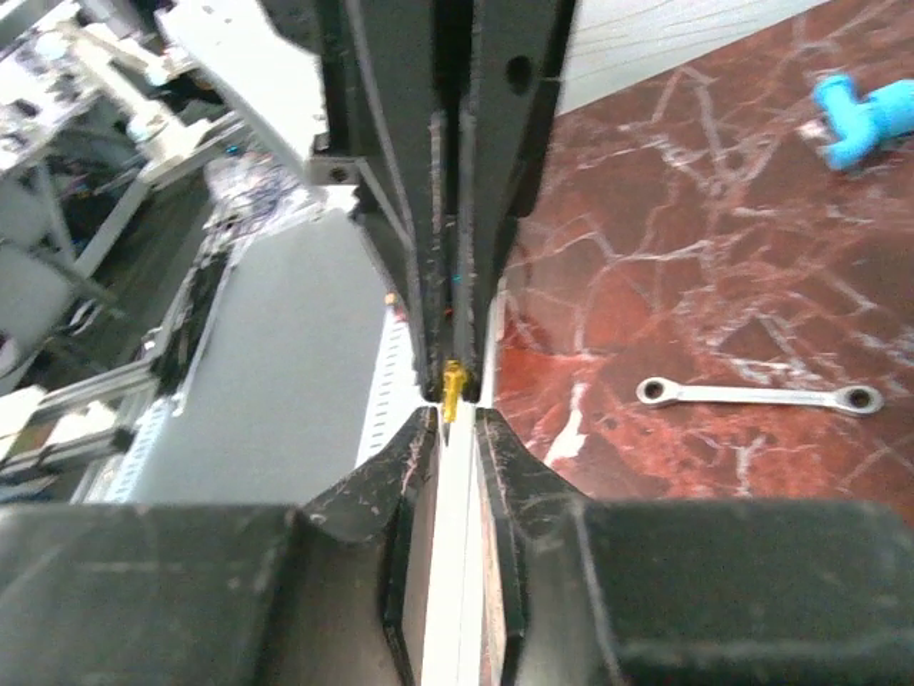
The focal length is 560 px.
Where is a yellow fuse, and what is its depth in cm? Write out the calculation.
Position in the image: (454, 375)
Endpoints: (453, 421), (456, 361)
Span in pixels = √((456 - 453)² + (421 - 361)²) = 60 px
True span ≈ 1.5 cm
Depth = focal length · true span / span in pixels = 560 · 1.5 / 60 = 14.0 cm
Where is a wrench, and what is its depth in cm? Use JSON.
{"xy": [859, 400], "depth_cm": 32.6}
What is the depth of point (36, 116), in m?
3.392
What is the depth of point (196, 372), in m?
0.730
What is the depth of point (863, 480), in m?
0.303
